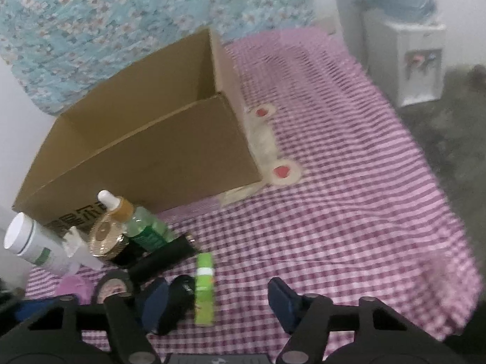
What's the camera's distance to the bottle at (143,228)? Somewhere near 231 mm.
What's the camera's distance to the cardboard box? Somewhere near 203 mm.
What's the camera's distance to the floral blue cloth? Somewhere near 695 mm.
